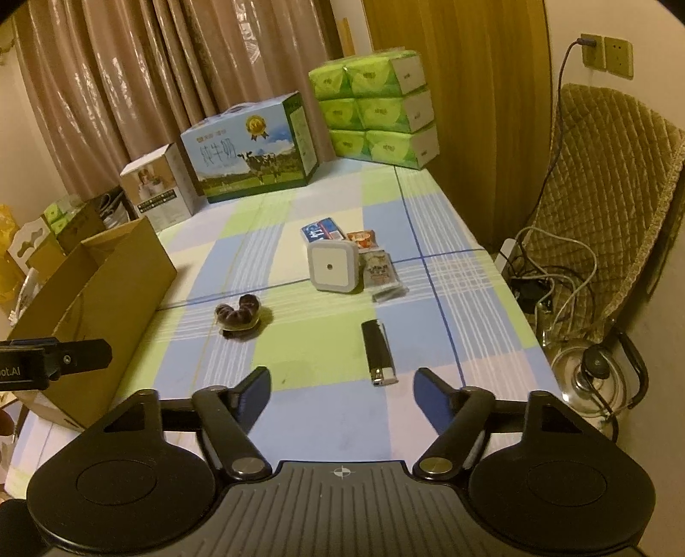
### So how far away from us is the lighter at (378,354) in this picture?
Estimated at 32.4 centimeters.

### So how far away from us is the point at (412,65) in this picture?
Estimated at 49.7 centimeters.

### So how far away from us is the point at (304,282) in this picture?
Estimated at 44.9 centimeters.

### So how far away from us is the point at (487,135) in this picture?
Estimated at 72.9 centimeters.

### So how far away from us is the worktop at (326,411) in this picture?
Estimated at 29.5 centimeters.

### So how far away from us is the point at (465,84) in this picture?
Estimated at 63.2 centimeters.

